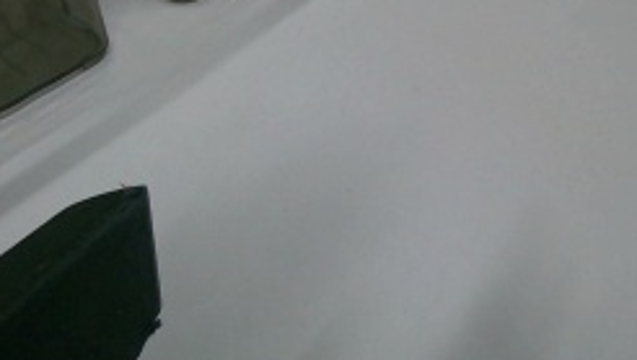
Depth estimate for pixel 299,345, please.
14.3 cm

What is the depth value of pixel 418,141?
18.7 cm

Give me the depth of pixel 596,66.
21.5 cm

